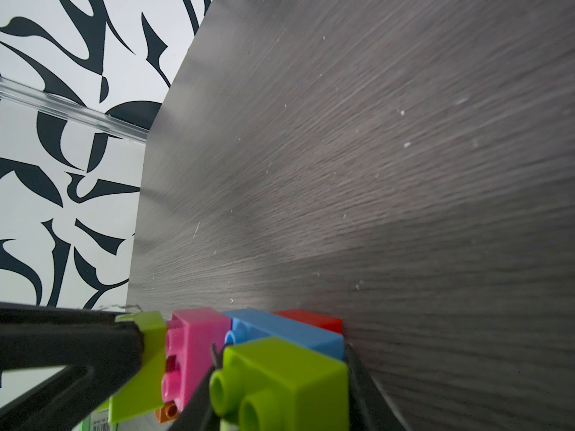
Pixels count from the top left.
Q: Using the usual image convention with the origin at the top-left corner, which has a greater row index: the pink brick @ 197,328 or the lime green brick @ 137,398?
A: The lime green brick
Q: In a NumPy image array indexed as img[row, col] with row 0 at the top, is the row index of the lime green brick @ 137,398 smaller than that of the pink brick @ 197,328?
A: No
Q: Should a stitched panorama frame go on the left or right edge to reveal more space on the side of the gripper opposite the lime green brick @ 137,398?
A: Right
